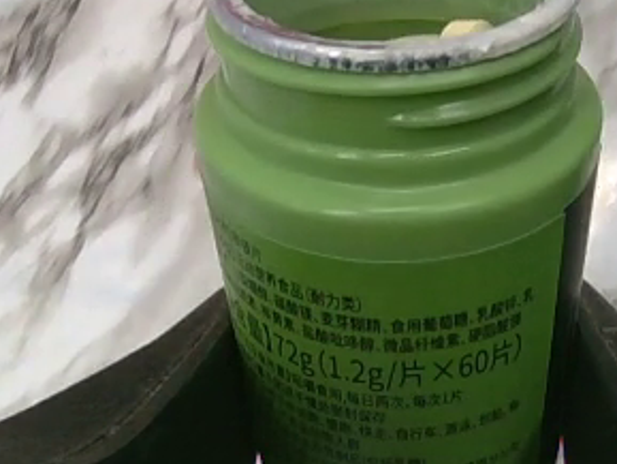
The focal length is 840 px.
Question: Tell me if point (97,439) is nearer to the camera than 4 cm. Reply YES or NO.
Answer: NO

Question: Find the real distance, not the image one, between point (464,97) and the green pill bottle at (398,317).
Answer: Straight line: 2.6 cm.

Question: What distance separates the green pill bottle at (398,317) from the camera?
Answer: It's 9.3 cm away.

Question: How far is point (564,251) from me, looking through this camera?
Answer: 9.7 cm or so.

Question: How far back from the lens is point (329,88)?
Answer: Its depth is about 8.0 cm.

Question: please estimate depth for point (464,97)
Answer: Somewhere near 8.1 cm.

